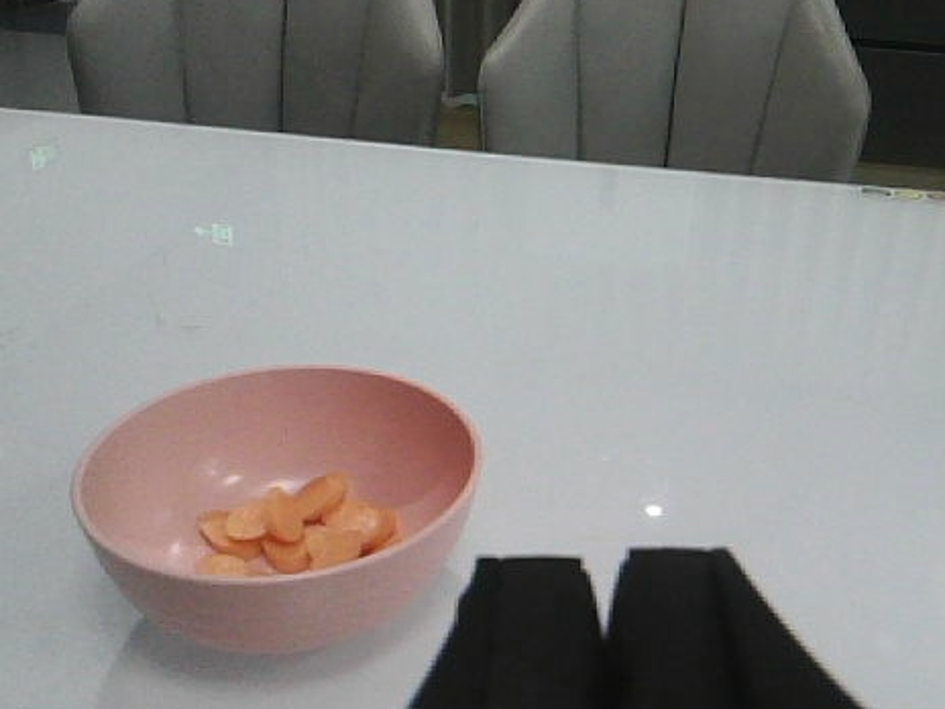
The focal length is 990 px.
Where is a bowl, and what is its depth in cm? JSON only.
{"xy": [235, 434], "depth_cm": 41.0}
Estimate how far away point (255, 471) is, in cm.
41.2
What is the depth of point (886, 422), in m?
0.52
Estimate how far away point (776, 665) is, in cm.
9.1
